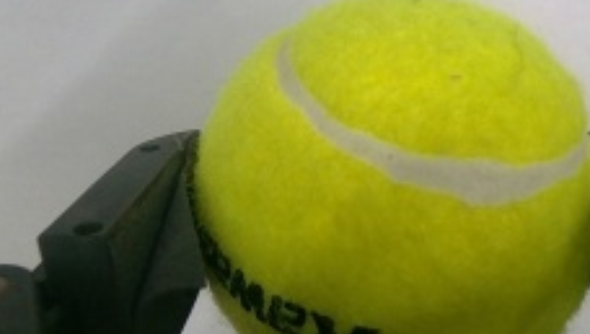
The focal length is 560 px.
the spot at pixel (368,148)/the spot at pixel (73,125) farther from lens = spot at pixel (73,125)
the spot at pixel (505,91) observed depth (centimetres) = 7
camera depth of the spot at pixel (172,97) (centimetres) = 18
camera-to-tennis ball at (402,198) distance (centimetres) = 7
estimated depth of the spot at pixel (275,135) (centimetres) = 8
direct distance the tennis ball at (402,198)–the spot at pixel (73,125) (centimetres) = 14
